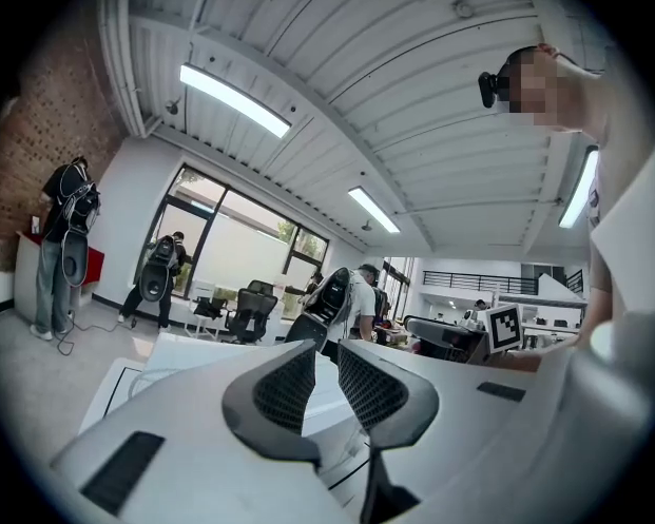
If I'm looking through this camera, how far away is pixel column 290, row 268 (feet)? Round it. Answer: 12 feet or so.
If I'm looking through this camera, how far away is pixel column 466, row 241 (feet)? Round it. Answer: 9 feet or so.
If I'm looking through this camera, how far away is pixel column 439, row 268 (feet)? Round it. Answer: 14 feet or so.
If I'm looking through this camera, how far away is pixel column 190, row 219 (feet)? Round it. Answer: 7 feet or so.
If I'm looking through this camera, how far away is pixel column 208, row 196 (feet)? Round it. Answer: 8 feet or so.
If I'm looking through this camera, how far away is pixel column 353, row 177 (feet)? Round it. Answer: 7 feet or so.
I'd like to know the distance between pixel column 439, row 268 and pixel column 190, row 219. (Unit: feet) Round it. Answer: Roughly 20 feet in a straight line.
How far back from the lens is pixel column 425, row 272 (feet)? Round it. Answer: Somewhere near 14 feet.
